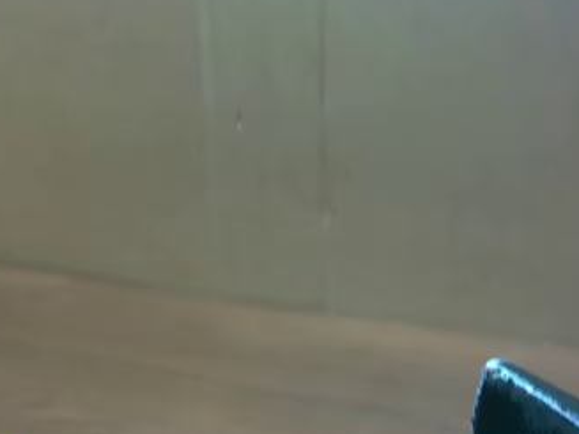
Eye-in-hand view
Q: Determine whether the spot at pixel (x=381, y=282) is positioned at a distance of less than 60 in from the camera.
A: yes
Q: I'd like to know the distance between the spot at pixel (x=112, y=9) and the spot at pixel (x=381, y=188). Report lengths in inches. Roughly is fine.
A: 15 in
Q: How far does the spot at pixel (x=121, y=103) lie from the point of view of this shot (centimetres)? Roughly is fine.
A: 71 cm
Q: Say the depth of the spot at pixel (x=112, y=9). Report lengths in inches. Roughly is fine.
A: 27 in
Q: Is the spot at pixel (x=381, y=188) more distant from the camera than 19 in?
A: yes
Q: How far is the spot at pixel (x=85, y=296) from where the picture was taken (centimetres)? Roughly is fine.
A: 76 cm
